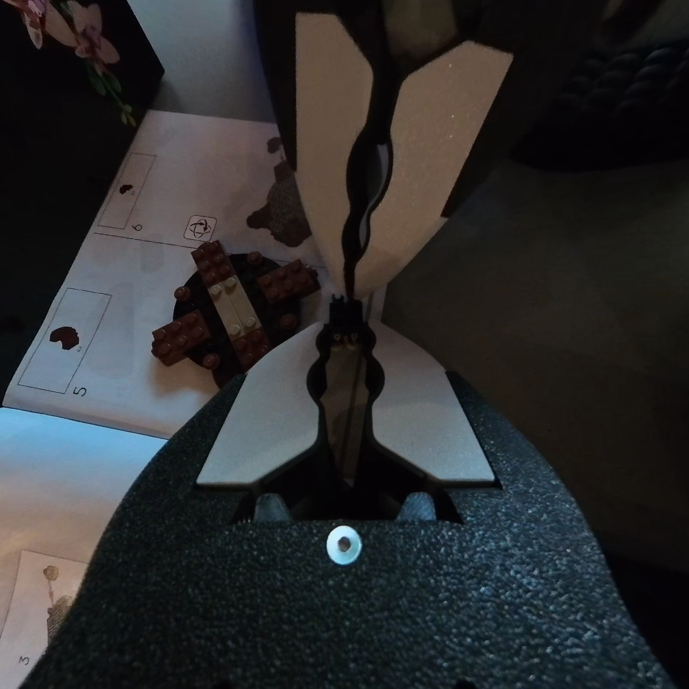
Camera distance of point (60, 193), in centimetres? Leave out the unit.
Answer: 15.1
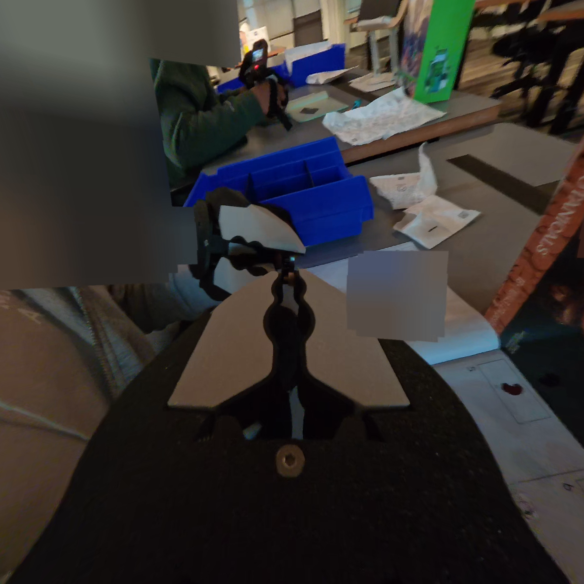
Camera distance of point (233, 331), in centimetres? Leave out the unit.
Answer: 8.6
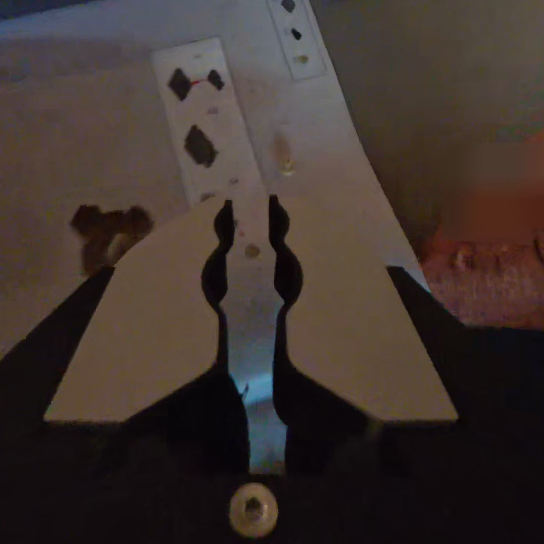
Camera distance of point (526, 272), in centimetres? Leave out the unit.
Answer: 10.8
